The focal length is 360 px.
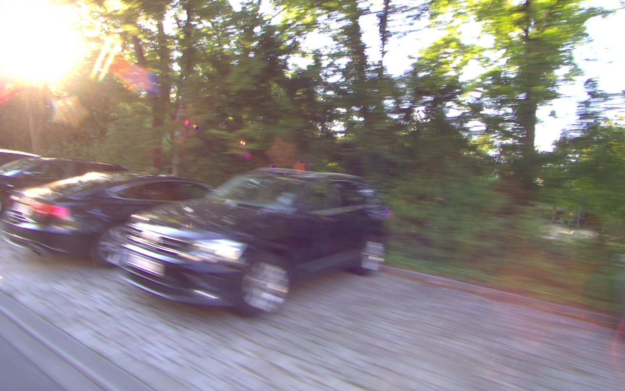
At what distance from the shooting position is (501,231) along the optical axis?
301 inches

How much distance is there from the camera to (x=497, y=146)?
8.10 m

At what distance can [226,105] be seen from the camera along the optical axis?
9.28 m

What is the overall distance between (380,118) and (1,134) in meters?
23.5

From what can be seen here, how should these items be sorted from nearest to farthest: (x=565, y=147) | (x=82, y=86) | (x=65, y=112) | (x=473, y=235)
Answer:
(x=473, y=235) → (x=565, y=147) → (x=82, y=86) → (x=65, y=112)

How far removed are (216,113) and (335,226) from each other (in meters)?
5.73

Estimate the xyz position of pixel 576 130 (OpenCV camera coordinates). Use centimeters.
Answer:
(556, -133, 735)

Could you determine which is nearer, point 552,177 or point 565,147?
point 565,147

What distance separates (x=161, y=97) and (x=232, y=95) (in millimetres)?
6951

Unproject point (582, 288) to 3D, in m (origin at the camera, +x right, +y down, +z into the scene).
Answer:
(4.09, 1.35, 5.28)

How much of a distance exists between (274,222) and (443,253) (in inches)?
160

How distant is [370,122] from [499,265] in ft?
13.7

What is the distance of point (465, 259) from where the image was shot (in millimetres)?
6528

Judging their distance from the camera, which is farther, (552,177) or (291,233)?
(552,177)

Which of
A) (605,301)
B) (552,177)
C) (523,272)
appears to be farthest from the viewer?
(552,177)

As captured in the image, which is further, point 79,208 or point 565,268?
point 565,268

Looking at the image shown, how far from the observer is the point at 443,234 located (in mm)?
8088

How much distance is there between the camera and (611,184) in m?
7.32

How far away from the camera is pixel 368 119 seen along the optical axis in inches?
338

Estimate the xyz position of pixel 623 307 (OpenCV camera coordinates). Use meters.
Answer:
(4.00, 1.39, 4.46)

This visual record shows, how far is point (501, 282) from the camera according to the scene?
571cm

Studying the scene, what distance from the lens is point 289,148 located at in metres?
9.32

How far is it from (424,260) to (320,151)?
4.06 metres
